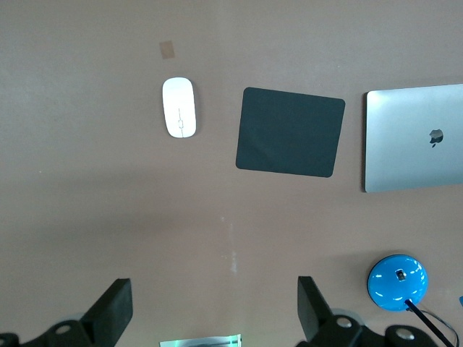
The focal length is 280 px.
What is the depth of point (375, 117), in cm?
56.7
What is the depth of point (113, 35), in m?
0.510
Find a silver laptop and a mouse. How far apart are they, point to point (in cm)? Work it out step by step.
Silver laptop: pixel (414, 146), depth ~ 58.6 cm
Mouse: pixel (177, 88), depth ~ 52.7 cm
Gap across the image ~ 49.7 cm
Depth gap = 58.6 - 52.7 = 5.9 cm
Total distance = sqrt(gap across the image**2 + depth gap**2) = sqrt(49.7**2 + 5.9**2) = 50.0 cm
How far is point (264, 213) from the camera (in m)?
0.603
